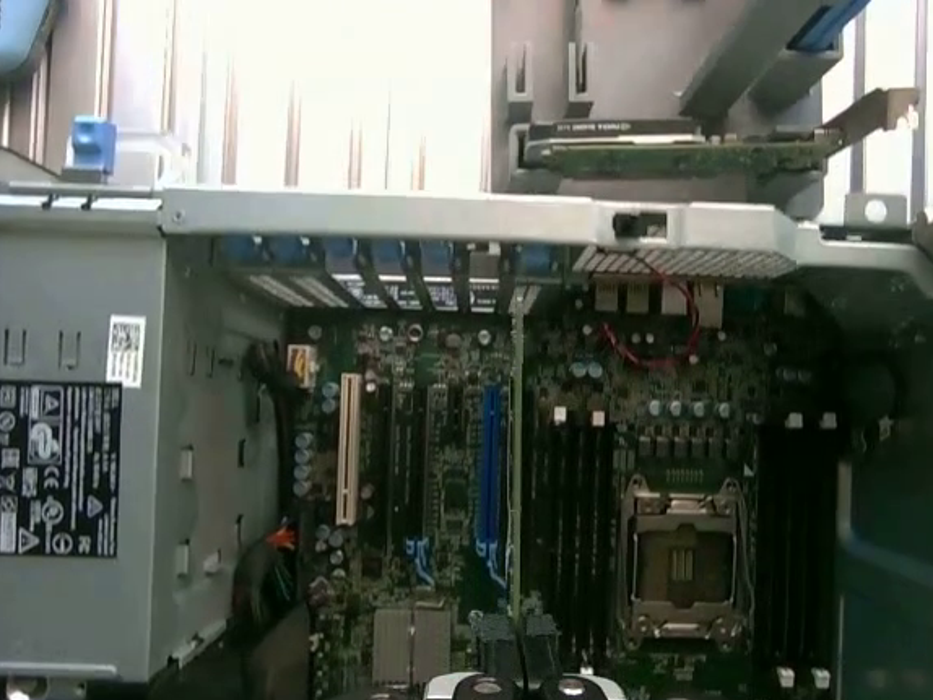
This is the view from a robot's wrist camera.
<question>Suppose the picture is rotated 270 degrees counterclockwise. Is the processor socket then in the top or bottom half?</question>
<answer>bottom</answer>
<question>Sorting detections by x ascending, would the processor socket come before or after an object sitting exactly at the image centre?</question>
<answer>after</answer>
